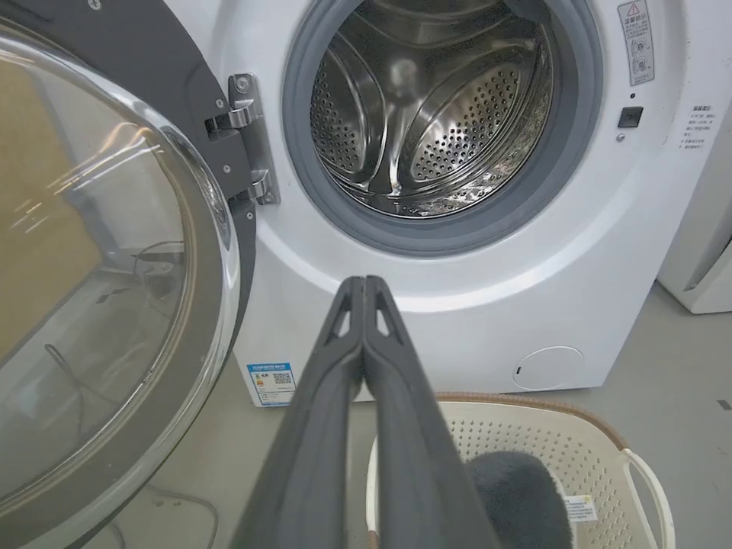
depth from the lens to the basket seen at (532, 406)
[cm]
I'd say 49.1 cm.

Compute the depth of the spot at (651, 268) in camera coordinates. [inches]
The spot at (651, 268) sits about 19.1 in away.

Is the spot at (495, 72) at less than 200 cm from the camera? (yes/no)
yes

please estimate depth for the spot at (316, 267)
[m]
That's 0.498 m.

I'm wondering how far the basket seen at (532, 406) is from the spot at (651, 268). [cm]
I'd say 24.6 cm.

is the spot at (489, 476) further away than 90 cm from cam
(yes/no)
no

